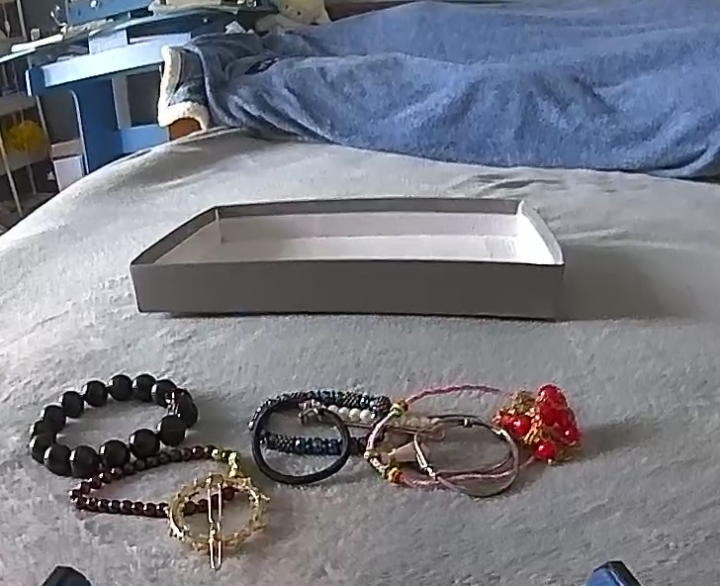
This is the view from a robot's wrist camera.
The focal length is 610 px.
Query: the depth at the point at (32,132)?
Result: 84.1 inches
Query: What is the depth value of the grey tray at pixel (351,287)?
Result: 15.3 inches
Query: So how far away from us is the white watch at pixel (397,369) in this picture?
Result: I can't spot any white watch.
